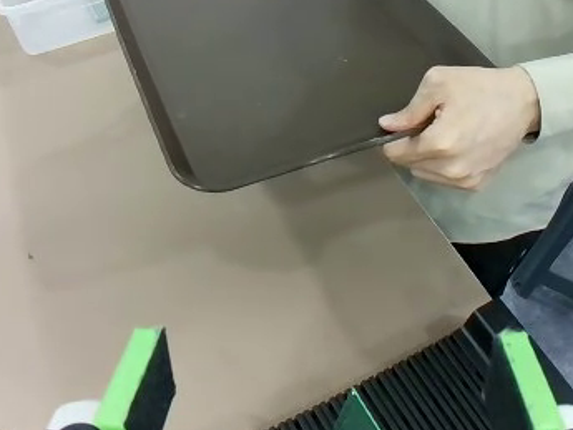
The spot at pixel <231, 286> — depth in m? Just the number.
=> 0.580
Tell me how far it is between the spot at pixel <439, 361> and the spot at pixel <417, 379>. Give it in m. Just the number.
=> 0.027
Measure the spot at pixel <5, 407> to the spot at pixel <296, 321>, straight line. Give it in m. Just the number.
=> 0.293
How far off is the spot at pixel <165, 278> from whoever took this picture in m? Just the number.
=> 0.588
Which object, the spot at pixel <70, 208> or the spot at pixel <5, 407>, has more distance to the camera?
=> spot at pixel <70, 208>
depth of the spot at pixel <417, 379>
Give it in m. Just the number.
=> 0.494
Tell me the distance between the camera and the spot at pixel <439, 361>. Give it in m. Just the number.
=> 0.503
